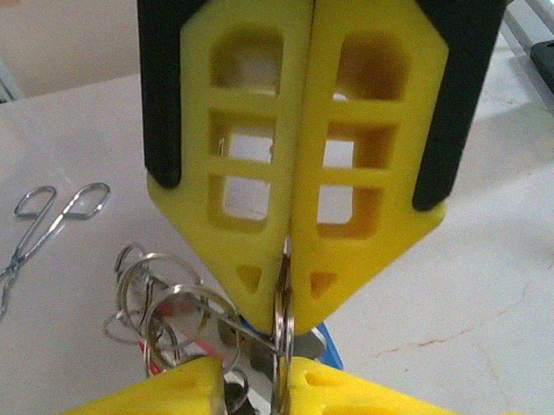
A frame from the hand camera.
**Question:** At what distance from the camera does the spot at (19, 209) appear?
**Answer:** 450 mm

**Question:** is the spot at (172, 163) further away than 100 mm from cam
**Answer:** No

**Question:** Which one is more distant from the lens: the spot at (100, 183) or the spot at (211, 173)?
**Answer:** The spot at (100, 183)

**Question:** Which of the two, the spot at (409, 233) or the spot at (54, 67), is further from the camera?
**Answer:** The spot at (54, 67)

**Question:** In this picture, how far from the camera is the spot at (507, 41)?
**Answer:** 464 mm

